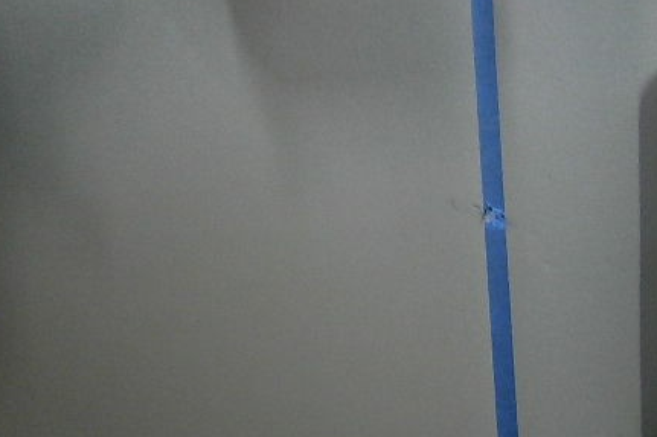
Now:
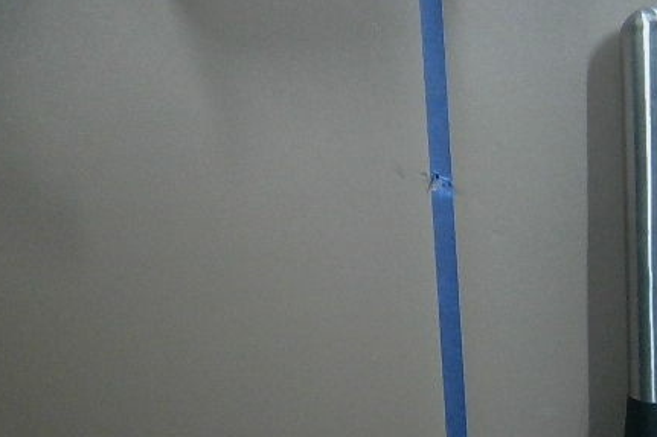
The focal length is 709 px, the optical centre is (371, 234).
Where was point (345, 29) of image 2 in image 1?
[400, 67]
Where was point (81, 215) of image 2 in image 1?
[149, 246]
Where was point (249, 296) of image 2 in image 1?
[307, 324]
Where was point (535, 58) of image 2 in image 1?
[587, 93]
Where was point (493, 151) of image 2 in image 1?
[545, 184]
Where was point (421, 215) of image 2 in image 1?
[474, 246]
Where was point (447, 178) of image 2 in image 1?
[500, 210]
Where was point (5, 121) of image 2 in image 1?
[79, 157]
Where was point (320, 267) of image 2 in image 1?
[376, 296]
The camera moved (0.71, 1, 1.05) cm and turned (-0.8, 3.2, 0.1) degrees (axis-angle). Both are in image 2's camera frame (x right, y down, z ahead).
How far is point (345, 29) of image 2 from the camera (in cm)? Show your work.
Match in image 1: (400, 67)
Lens distortion: small
Corrected for the turn = (400, 67) rotated by (0.8, -3.2, -0.1) degrees = (360, 57)
Disparity in y = 57 - 29 = 28 px
Pixels from centre = 57 - 234 = -177 px
Depth = (focal length * move down - pixels from centre * move ahead) / disparity = (709 * 1 - (-177) * 1.05) / 28 = (709 - (-185.85)) / 28 = 894.85 / 28 = 32.0 cm
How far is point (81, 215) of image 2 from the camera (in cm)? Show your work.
Match in image 1: (149, 246)
Lens distortion: small
Corrected for the turn = (149, 246) rotated by (0.8, -3.2, -0.1) degrees = (105, 237)
Disparity in x = 105 - 81 = 24 px
Pixels from centre = 105 - 371 = -266 px
Depth = (focal length * move right - pixels from centre * move ahead) / disparity = (709 * 0.71 - (-266) * 1.05) / 24 = (503.39 - (-279.3)) / 24 = 782.69 / 24 = 32.6 cm
